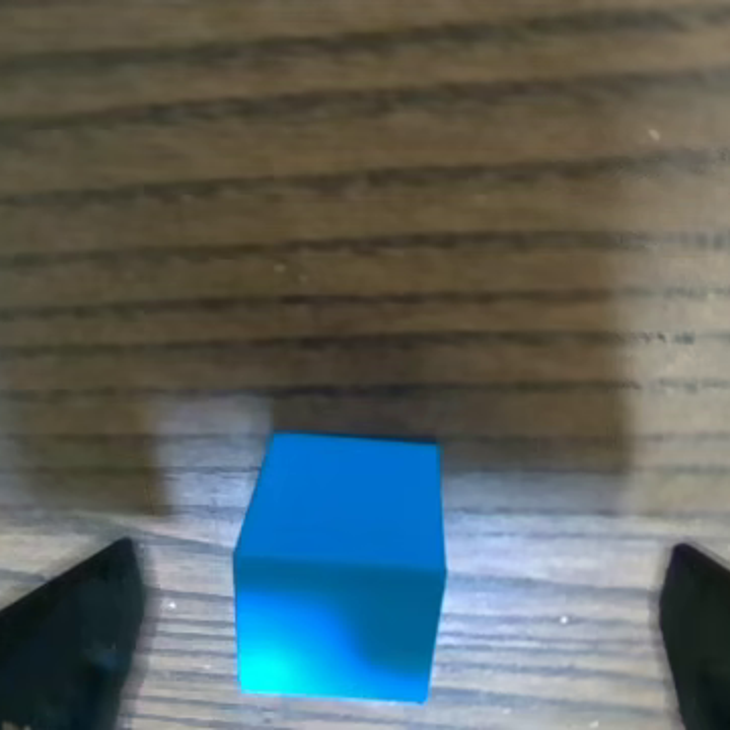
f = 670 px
Getting the fingertips onto the blue cube seen at 343,564 requires moving 0.7 cm to the left, 1.5 cm up and 1.3 cm back.
